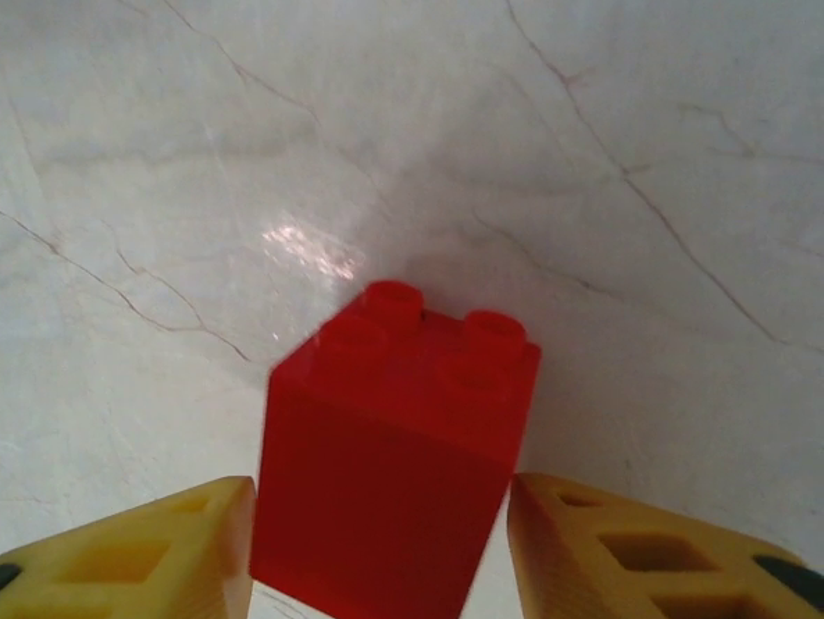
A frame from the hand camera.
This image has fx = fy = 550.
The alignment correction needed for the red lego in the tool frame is 0.1 cm to the right and 3.1 cm up.
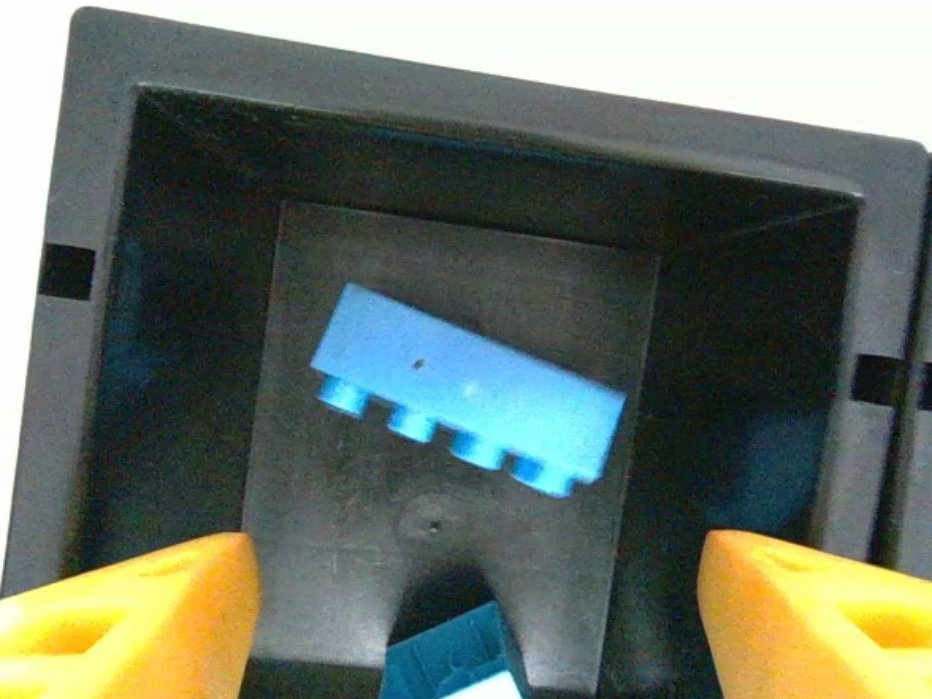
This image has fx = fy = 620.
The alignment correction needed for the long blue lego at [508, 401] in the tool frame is 0.7 cm to the right and 0.2 cm up.
